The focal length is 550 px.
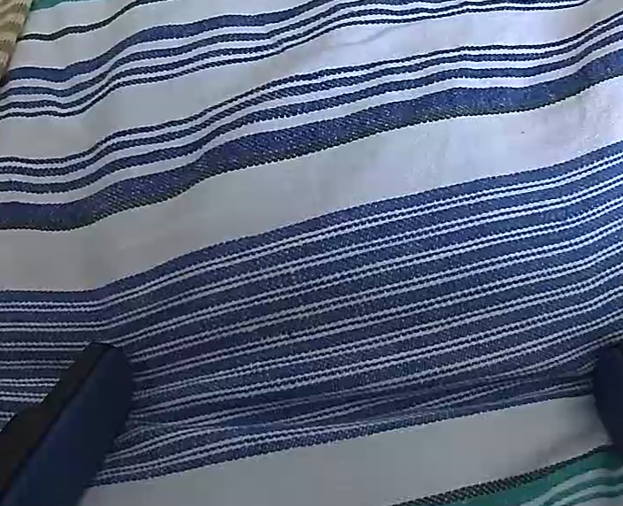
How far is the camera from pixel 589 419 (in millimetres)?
87

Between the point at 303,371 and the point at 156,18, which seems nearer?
the point at 303,371

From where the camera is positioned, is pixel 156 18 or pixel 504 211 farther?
pixel 156 18

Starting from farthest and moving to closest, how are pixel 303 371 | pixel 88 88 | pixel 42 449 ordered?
pixel 88 88 > pixel 303 371 > pixel 42 449

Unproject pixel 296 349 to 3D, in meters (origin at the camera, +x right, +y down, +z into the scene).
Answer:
(-0.003, 0.017, 0.096)

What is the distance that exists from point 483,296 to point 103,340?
0.072 metres

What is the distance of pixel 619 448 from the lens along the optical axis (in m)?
0.082

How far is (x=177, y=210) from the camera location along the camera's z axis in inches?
4.22

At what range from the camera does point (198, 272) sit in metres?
0.101

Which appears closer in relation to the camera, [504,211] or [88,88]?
[504,211]

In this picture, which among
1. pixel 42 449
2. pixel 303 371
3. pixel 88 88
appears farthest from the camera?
pixel 88 88

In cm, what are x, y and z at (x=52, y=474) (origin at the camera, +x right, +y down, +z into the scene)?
(-4.0, 3.5, 7.2)

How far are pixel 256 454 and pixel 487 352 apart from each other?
0.145 feet

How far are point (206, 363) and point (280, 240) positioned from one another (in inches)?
1.05

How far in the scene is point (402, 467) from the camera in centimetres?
8.5

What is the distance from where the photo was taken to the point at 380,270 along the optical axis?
9.9 centimetres

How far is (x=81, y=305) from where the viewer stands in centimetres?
10.2

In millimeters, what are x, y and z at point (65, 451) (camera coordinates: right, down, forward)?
(-39, 32, 77)

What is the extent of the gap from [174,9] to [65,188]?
0.056 m

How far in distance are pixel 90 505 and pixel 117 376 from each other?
0.082 feet

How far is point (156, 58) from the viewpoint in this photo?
12.5cm

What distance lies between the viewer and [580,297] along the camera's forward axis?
9.5 cm

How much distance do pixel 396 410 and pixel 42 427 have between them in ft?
0.193
